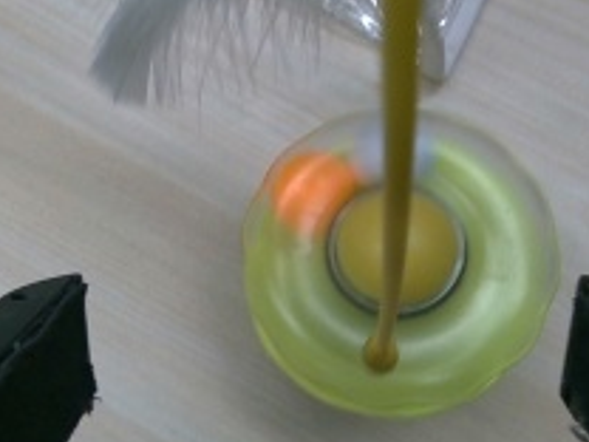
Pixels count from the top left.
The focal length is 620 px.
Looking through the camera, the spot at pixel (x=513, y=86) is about 24 centimetres away.
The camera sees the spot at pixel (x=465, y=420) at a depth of 21 centimetres.
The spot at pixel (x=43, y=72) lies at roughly 24 centimetres from the camera.
